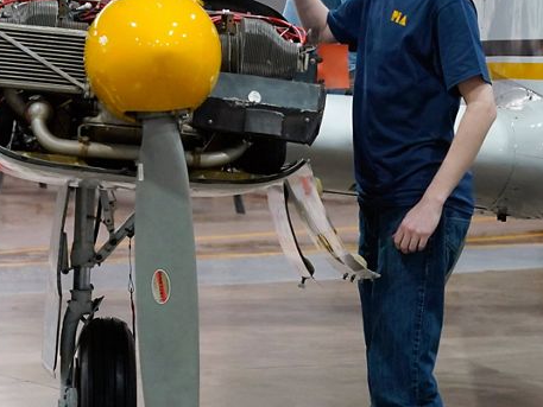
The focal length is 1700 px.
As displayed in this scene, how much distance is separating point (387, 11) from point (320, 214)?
26.9 inches

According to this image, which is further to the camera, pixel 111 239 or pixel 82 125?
pixel 111 239

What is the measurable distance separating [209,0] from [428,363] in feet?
4.24

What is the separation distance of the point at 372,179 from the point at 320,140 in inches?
46.8

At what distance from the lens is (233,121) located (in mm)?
4998

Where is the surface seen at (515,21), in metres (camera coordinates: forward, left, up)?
(6.47, -0.94, 0.70)

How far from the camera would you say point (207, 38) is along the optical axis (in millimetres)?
4708

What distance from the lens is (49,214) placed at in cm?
1593

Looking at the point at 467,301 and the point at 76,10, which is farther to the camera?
the point at 467,301

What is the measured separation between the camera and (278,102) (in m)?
5.05

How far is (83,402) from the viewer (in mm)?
6112

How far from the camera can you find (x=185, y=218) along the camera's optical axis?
509cm

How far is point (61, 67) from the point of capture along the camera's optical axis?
5.01m

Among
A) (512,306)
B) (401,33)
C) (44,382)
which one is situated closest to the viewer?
(401,33)

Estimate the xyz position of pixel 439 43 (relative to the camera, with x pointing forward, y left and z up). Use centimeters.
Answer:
(481, -48, 46)

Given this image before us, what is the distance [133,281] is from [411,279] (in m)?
0.85

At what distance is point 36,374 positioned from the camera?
8.41 m

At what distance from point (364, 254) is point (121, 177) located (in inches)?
29.9

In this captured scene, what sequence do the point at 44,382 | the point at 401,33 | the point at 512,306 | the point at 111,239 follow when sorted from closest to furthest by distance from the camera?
the point at 401,33
the point at 111,239
the point at 44,382
the point at 512,306

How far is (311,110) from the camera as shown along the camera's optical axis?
5112mm

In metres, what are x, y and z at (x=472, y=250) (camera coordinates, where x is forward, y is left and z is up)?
(13.76, -1.63, -0.39)

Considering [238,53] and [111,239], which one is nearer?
[238,53]

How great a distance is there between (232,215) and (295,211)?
418 inches
